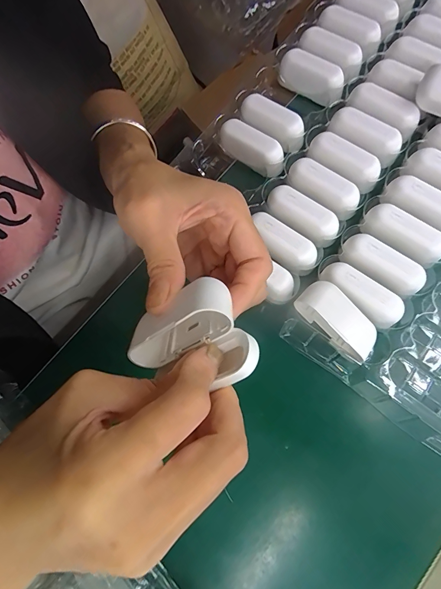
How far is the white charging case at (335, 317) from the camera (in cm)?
23.6
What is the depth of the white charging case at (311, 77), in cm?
30.7
